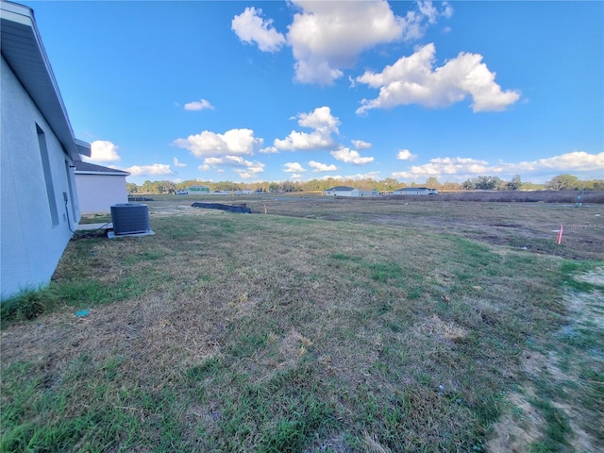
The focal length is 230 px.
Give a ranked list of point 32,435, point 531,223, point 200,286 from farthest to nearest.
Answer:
1. point 531,223
2. point 200,286
3. point 32,435

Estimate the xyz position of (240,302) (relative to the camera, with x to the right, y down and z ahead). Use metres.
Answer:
(-0.85, 1.05, 3.20)

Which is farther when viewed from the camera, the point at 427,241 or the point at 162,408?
the point at 427,241

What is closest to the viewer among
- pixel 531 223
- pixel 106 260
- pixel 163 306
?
pixel 163 306

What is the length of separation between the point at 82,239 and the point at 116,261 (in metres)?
3.21

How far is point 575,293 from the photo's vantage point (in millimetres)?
3920

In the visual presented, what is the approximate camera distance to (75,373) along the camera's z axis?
1827mm

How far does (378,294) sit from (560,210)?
29.1 meters

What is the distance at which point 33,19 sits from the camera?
253 centimetres

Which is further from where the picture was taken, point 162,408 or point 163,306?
point 163,306

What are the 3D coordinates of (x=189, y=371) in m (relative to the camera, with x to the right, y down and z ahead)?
(-0.95, 1.22, 1.95)

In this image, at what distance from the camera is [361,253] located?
593cm

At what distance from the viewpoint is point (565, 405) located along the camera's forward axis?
1811 mm

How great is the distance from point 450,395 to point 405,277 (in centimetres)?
264

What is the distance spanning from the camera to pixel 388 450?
145 cm

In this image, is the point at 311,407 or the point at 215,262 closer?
the point at 311,407

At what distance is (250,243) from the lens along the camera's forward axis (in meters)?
6.55

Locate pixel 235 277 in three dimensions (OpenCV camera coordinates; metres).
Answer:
(-1.16, 0.89, 4.02)

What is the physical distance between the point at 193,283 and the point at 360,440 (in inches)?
121

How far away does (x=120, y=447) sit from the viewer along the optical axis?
136 centimetres

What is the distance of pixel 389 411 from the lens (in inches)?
67.4

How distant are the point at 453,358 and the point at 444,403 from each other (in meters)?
0.65

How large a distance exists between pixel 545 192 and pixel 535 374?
54701 mm
